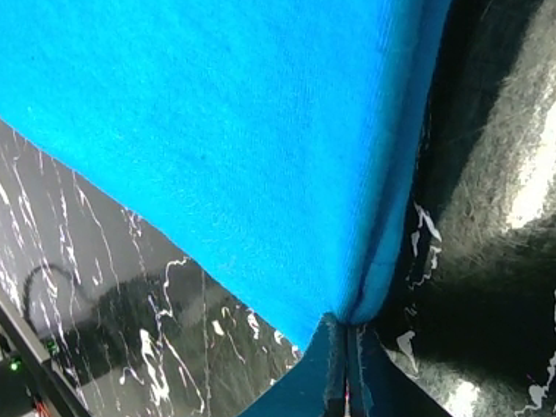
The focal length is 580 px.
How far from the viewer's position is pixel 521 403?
0.11 meters

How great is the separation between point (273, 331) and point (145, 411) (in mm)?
197

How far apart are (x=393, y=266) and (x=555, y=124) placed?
48mm

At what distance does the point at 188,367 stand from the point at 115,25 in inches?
6.21

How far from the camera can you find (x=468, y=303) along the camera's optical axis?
0.12 metres

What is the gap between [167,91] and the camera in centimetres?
15.6

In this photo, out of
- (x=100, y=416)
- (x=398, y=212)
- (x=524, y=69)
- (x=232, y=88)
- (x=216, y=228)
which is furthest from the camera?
(x=100, y=416)

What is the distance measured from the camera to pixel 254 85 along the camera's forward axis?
0.426 ft

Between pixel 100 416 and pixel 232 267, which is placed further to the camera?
pixel 100 416

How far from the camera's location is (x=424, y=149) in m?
0.11

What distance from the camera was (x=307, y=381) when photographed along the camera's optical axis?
0.10 meters

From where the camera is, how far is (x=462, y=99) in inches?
4.05

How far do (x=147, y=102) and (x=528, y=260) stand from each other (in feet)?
0.36

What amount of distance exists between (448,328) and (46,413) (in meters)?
0.58

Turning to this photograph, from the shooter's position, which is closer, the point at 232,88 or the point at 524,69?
the point at 524,69

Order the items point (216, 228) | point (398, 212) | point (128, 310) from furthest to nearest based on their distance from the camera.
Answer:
1. point (128, 310)
2. point (216, 228)
3. point (398, 212)

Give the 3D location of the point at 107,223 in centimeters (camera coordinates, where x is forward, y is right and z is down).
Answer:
(28.2, -7.9, 0.8)

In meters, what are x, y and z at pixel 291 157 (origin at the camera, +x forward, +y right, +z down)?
(0.129, 0.003, -0.011)

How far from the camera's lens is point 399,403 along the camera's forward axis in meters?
0.08

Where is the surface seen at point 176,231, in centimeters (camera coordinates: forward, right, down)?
(18.3, -3.1, 0.7)

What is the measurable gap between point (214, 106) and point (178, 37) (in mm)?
18

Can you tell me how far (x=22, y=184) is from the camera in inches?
15.30

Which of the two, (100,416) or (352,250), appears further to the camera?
(100,416)
